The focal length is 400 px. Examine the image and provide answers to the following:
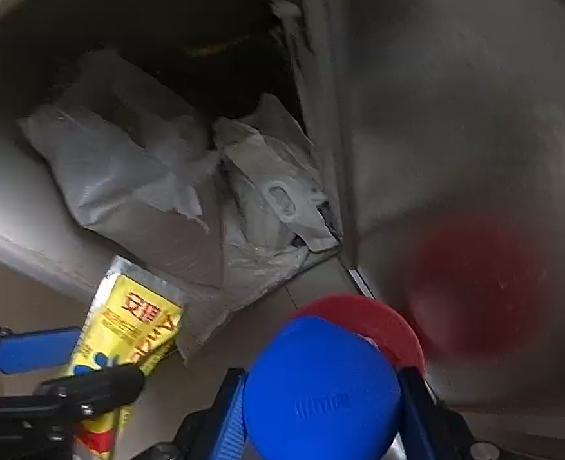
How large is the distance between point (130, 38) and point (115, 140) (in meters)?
0.127

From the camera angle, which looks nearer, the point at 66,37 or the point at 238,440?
the point at 238,440

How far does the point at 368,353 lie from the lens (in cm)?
10.3

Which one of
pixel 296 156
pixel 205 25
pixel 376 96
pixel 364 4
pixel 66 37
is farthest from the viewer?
pixel 296 156

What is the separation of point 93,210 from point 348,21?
1.159 feet

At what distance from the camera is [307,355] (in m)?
0.103

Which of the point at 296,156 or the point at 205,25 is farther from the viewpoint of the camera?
the point at 296,156

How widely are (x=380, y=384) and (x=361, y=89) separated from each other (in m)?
0.216

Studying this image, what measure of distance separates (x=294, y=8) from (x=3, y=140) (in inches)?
14.45

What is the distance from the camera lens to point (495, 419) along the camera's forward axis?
1.069 ft

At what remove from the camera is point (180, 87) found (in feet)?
1.632

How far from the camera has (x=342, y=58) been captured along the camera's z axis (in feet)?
0.844

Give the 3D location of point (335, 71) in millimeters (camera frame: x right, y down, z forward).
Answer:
(38, -123, 284)

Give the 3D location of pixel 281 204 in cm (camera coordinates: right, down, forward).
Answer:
(-0.2, -3.8, 59.8)

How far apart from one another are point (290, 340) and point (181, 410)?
0.748 metres

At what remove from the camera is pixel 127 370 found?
0.494 ft

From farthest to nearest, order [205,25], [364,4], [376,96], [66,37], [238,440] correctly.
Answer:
[205,25] → [66,37] → [376,96] → [364,4] → [238,440]

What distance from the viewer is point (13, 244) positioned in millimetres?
339

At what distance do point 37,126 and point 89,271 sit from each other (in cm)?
20.3

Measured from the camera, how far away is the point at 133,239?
0.505 m

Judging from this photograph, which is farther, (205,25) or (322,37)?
(205,25)

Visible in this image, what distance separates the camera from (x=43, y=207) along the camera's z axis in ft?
1.409

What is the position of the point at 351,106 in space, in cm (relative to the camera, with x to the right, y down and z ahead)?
(5.3, -10.0, 30.0)
